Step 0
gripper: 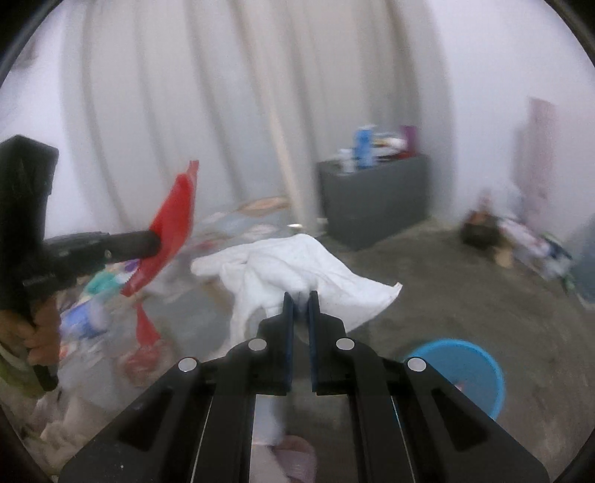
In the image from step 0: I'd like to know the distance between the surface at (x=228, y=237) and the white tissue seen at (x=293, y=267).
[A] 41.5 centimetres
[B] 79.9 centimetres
[A] 41.5 centimetres
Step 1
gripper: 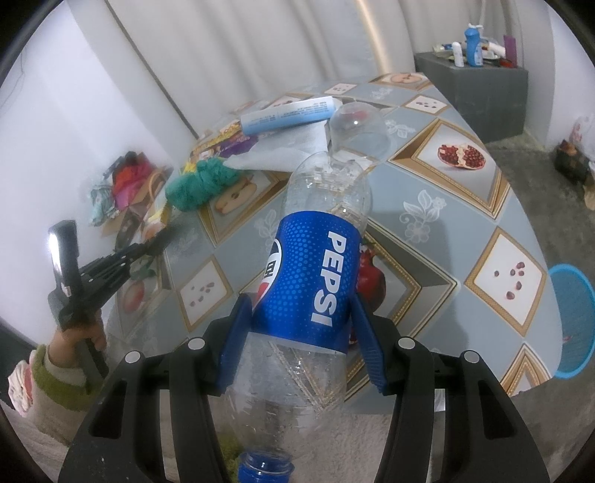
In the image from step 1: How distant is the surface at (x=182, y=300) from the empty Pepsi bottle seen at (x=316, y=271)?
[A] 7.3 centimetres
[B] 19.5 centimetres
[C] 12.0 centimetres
[B] 19.5 centimetres
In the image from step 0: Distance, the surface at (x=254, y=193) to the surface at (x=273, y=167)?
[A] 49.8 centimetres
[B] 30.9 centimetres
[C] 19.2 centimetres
[C] 19.2 centimetres
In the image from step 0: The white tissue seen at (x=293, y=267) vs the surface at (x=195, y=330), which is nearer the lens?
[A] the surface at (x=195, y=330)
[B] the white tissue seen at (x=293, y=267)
[B] the white tissue seen at (x=293, y=267)
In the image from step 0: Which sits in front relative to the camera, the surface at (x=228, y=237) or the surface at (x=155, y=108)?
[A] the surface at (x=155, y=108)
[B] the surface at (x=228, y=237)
[B] the surface at (x=228, y=237)
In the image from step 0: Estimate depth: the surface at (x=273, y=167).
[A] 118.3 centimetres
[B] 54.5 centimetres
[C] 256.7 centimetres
[A] 118.3 centimetres
